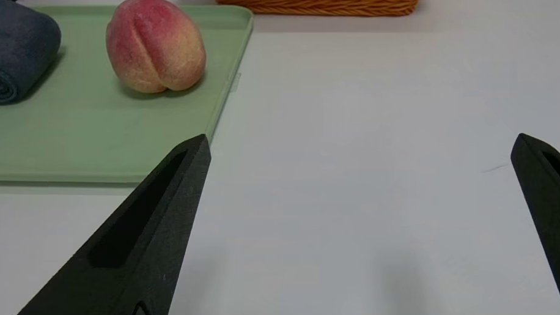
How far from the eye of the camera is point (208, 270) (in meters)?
0.216

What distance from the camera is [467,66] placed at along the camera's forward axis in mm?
353

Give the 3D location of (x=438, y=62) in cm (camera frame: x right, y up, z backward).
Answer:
(14.9, 9.0, -36.0)

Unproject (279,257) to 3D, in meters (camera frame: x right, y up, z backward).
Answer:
(0.000, -0.055, -0.218)

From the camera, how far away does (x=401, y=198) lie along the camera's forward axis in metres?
0.241

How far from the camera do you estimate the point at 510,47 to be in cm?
37.4

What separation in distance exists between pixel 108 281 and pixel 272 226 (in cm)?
16.5

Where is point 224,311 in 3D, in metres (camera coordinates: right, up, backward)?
(-0.027, -0.076, -0.198)

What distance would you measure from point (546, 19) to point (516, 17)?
1.24 inches

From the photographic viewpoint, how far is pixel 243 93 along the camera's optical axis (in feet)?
1.124

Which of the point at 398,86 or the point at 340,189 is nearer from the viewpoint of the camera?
the point at 340,189

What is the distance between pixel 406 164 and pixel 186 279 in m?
0.155

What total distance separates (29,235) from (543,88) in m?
0.392

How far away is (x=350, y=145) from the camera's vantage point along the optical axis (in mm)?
282

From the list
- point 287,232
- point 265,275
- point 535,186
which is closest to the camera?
point 535,186

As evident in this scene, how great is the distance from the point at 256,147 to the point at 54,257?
137mm

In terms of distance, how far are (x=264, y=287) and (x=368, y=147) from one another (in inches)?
4.98

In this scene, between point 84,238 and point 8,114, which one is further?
point 8,114

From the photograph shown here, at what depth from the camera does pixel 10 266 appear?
230 millimetres

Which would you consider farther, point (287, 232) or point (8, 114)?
point (8, 114)

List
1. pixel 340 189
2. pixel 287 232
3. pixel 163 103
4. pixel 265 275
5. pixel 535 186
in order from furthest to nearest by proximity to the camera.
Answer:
pixel 163 103 > pixel 340 189 > pixel 287 232 > pixel 265 275 > pixel 535 186

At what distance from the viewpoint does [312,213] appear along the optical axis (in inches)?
9.42

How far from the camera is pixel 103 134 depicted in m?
0.310
